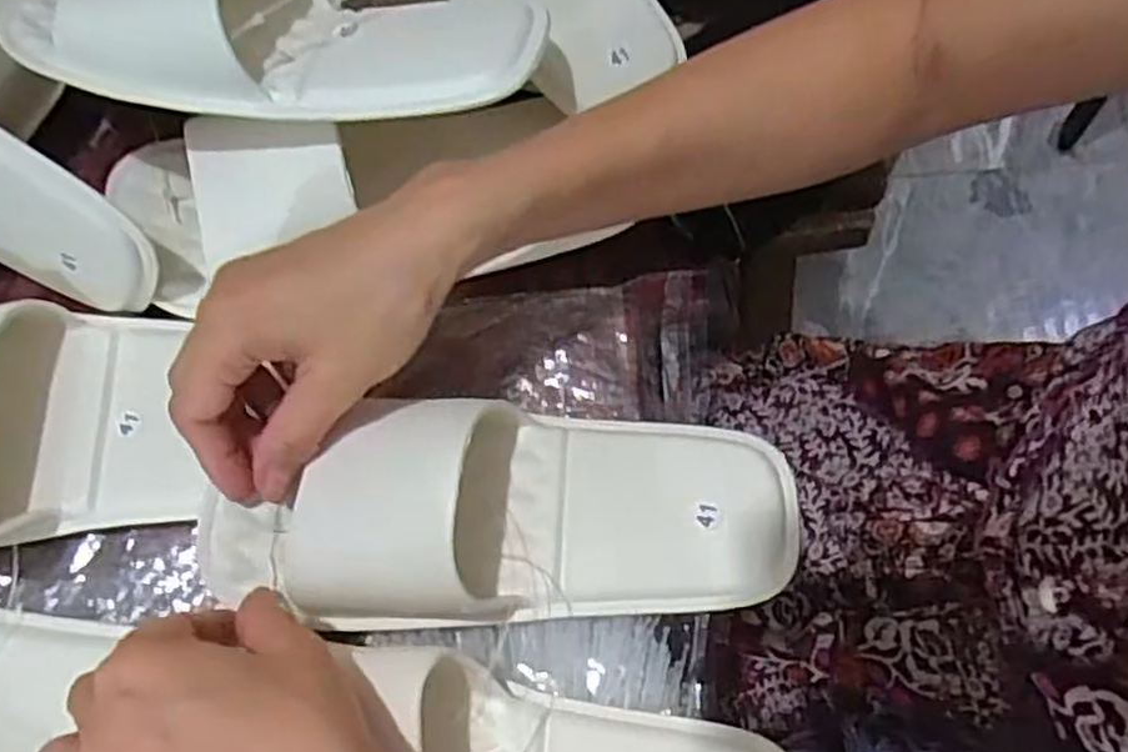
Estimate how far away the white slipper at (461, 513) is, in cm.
33.4
